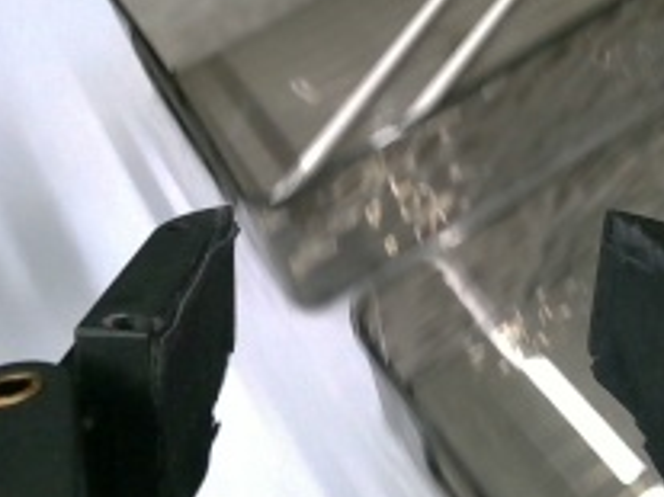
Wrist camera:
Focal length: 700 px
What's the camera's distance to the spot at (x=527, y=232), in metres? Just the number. 0.214
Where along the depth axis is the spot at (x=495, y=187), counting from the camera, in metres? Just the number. 0.265
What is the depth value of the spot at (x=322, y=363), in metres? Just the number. 0.254
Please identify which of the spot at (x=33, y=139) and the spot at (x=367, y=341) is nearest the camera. spot at (x=367, y=341)
